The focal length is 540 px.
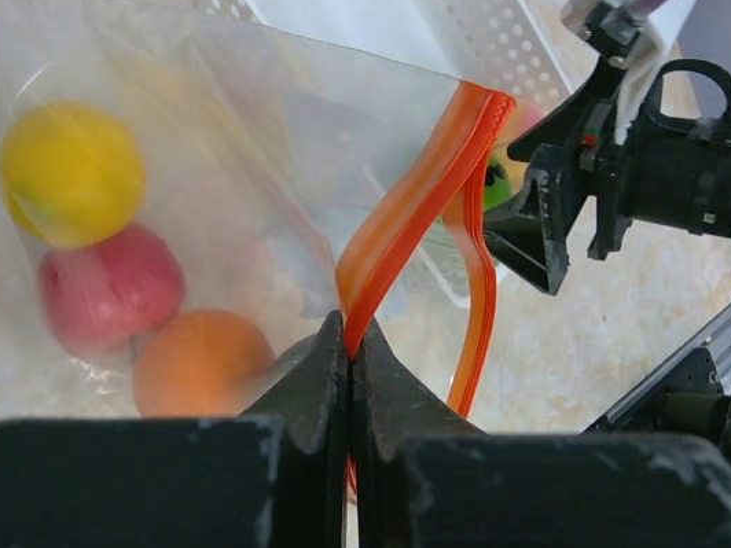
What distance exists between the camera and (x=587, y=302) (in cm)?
55.4

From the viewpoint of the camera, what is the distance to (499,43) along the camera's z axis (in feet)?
1.48

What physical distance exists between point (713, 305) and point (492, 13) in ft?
1.52

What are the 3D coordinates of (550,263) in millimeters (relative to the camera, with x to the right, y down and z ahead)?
(103, -6, 302)

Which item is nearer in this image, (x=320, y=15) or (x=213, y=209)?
(x=213, y=209)

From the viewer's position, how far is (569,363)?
53.8 centimetres

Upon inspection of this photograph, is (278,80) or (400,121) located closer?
(278,80)

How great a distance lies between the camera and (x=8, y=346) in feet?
1.04

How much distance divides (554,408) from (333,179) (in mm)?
310

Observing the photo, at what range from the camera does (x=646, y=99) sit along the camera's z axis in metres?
0.28

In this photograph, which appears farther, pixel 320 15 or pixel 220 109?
pixel 320 15

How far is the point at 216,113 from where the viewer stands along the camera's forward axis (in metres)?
0.38

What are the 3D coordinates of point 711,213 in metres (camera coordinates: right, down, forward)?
(0.170, -0.030, 0.265)

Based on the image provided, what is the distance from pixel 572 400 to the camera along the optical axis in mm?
537

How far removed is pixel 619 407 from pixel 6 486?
24.37 inches

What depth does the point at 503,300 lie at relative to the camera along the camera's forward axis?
500 mm

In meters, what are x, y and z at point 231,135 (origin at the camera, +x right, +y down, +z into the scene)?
(-0.099, -0.102, 0.389)

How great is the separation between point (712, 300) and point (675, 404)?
171 mm

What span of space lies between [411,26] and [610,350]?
1.251 feet

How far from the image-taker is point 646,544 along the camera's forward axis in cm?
3.0

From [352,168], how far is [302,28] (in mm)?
117

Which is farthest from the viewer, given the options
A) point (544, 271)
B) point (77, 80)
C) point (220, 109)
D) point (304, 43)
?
point (304, 43)

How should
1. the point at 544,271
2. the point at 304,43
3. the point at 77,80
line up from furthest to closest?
the point at 304,43
the point at 77,80
the point at 544,271
